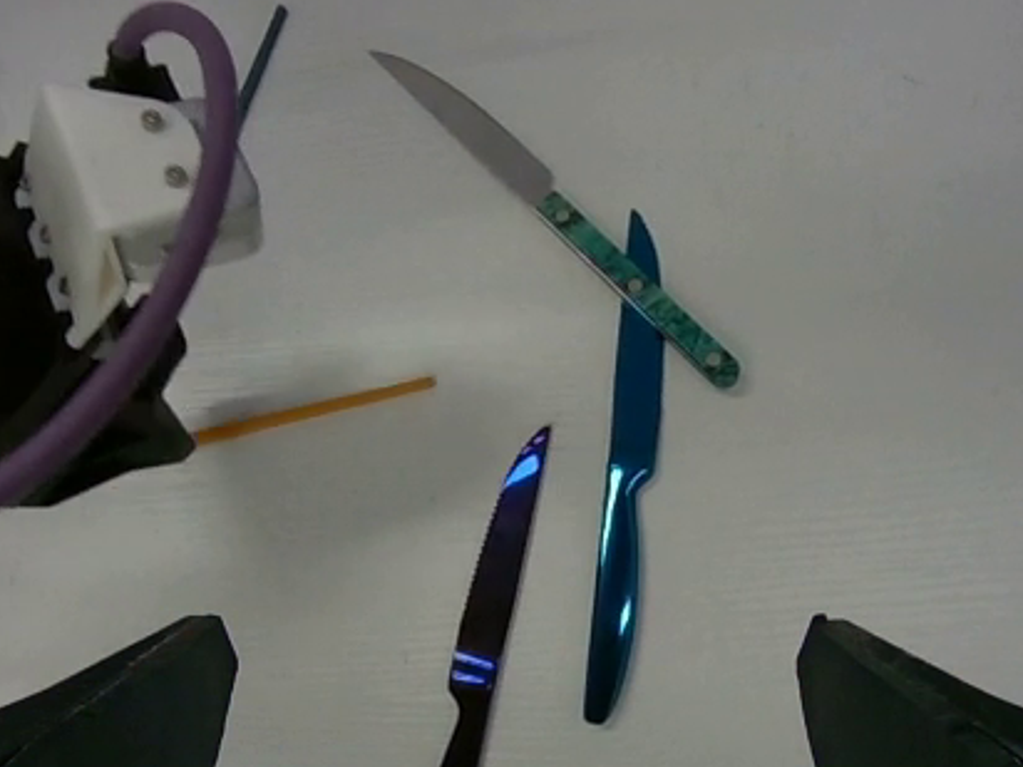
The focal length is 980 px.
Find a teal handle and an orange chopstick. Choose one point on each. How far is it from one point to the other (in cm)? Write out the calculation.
Teal handle: at (691, 338), depth ≈ 39.3 cm
Orange chopstick: at (249, 425), depth ≈ 43.6 cm
Gap across the image ≈ 19.1 cm
Depth gap = 43.6 - 39.3 = 4.3 cm
Distance = √(gap across the image² + depth gap²) = √(19.1² + 4.3²) = 19.6 cm
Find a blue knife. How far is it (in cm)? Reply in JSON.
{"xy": [641, 351], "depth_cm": 40.5}
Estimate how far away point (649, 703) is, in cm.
38.5
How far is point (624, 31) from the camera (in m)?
0.432
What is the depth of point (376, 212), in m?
0.442
